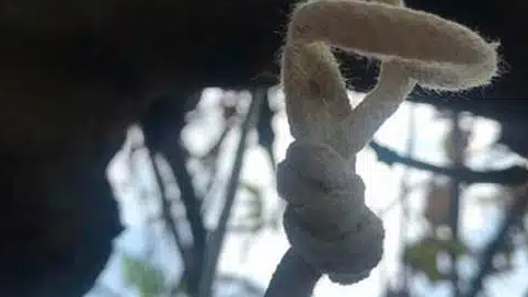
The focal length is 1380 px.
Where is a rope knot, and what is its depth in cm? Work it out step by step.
Pixel: (329, 213)
Edges: (295, 141), (359, 281)
Span in pixels = √((359 - 295)² + (281 - 141)²) = 154 px
Physical span ≈ 3.0 cm
Distance from the camera = focal length · physical span / span in pixels = 1380 · 3.0 / 154 = 26.9 cm
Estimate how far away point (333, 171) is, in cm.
26.9
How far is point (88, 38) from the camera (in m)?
0.40
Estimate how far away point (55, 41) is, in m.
0.40
